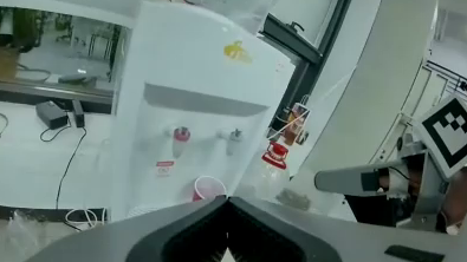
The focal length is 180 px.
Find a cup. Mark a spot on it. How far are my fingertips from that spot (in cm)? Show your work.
Where the fingertips would meet: at (235, 195), depth ≈ 11.0 cm
Cup: at (207, 190), depth ≈ 37.9 cm
Ahead = object depth - fingertip depth = 37.9 - 11.0 = 26.9 cm
Right of the fingertips ≈ -4.3 cm
Down from the fingertips ≈ 11.9 cm
Total distance = sqrt(ahead^2 + right^2 + down^2) = sqrt(26.9^2 + (-4.3)^2 + 11.9^2) = 29.7 cm
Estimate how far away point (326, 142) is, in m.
1.248
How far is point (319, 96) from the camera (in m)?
1.323
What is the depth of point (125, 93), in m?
0.202
